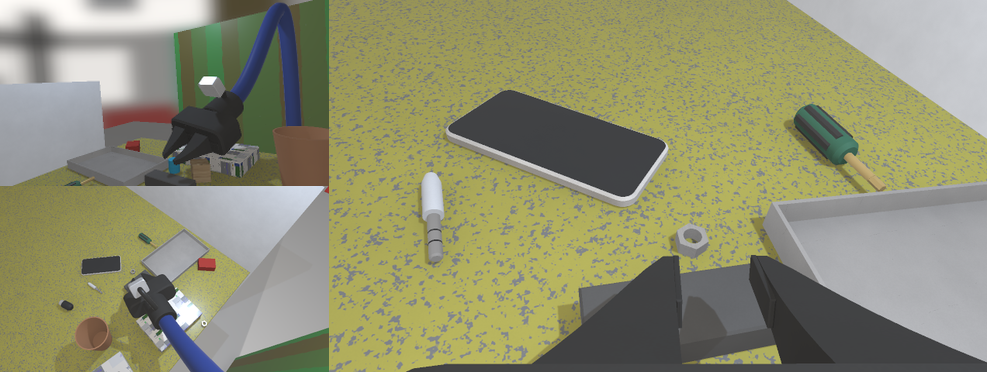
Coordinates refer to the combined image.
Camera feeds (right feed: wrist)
Less than 25 inches between the lens and the screwdriver near (833, 140)?
Yes.
Which is closer: the nut near (693, 235), the phone near (562, 146)?
The nut.
Along the viewing direction, how far away is the plug near (433, 214)?
Roughly 8.2 inches.
Length of the straight line joining the screwdriver near (833, 140) and the nut near (693, 235)?
Roughly 5.2 inches.
Report the depth difference of point (356, 96) with respect to point (608, 292).
Roughly 4.9 inches.
Which of point (693, 40) and point (554, 284) is at the greater distance from the camera?
Point (693, 40).
